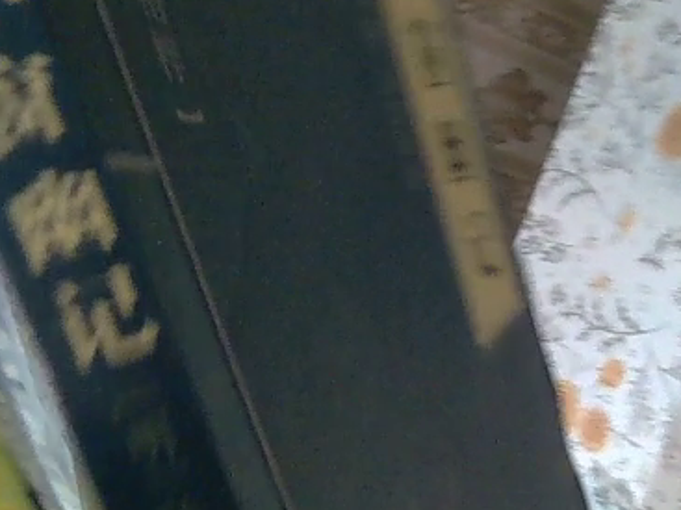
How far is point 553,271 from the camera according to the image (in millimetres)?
543

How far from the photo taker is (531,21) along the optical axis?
62.5cm

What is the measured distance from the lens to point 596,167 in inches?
20.66

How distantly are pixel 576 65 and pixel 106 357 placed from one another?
64.3 centimetres

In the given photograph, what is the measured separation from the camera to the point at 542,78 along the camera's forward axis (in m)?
0.641

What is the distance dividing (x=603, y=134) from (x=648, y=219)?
0.099 meters

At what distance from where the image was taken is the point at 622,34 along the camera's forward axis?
538 millimetres

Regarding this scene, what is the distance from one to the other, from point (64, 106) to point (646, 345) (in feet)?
1.376

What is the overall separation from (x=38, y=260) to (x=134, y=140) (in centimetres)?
1.5

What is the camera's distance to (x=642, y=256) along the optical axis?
451 mm

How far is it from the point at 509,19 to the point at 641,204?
235 mm

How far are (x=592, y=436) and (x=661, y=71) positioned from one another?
0.255 m

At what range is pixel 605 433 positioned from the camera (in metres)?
0.441

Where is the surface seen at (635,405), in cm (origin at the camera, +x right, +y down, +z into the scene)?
(18.1, 9.2, 42.2)

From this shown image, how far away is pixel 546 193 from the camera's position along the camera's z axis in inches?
22.88

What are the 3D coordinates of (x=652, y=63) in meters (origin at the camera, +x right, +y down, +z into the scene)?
(0.219, -0.135, 0.493)

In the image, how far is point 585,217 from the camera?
0.521m

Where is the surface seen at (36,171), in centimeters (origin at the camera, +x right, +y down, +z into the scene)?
(-2.8, -0.8, 7.2)
